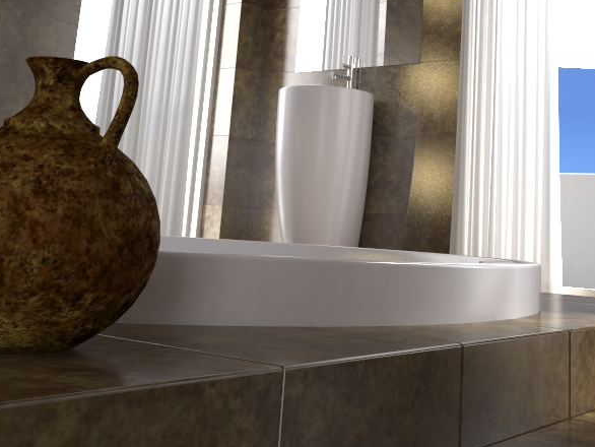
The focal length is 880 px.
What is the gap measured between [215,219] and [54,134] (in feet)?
12.5

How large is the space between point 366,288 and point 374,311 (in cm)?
3

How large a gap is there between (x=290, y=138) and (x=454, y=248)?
2.87ft

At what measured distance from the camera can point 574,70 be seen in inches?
700

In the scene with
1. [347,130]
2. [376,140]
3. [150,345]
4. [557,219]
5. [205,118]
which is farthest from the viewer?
[205,118]

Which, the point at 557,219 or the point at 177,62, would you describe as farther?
the point at 177,62

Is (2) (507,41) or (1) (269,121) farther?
(1) (269,121)

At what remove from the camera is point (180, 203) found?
4.29 meters

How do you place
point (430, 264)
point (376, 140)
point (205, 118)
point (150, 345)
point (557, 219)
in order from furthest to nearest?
point (205, 118) → point (376, 140) → point (557, 219) → point (430, 264) → point (150, 345)

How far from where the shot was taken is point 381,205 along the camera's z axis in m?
4.23

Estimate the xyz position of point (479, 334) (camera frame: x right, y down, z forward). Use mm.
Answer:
(244, 145, 1219)

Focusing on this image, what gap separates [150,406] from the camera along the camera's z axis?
73 cm

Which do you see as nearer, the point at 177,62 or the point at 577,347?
the point at 577,347

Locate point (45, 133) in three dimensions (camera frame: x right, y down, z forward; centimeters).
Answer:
(-23, -8, 83)

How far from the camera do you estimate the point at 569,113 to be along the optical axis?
17.8 meters

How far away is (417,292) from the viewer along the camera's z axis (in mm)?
1306

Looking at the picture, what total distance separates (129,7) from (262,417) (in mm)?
3475

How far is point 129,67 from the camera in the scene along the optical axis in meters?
0.82

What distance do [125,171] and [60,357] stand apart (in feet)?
0.55

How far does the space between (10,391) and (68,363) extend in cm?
14

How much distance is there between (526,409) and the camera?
1.25 metres

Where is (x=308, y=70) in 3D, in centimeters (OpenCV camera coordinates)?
(5, -79, 455)

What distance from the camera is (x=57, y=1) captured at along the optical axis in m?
3.74
